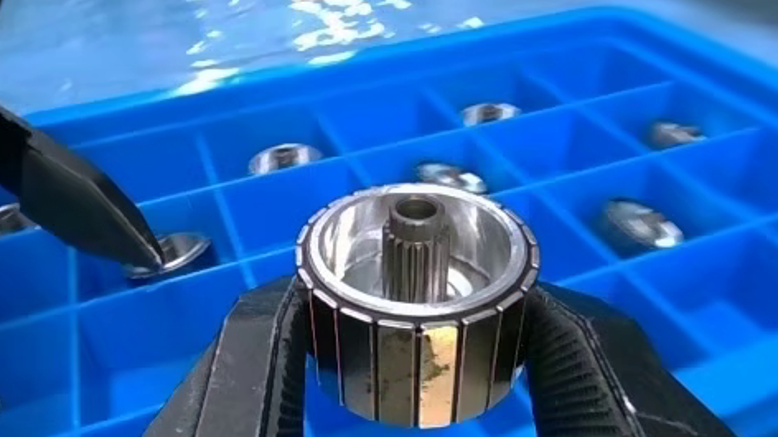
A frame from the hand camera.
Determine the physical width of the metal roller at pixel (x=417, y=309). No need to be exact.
3 centimeters

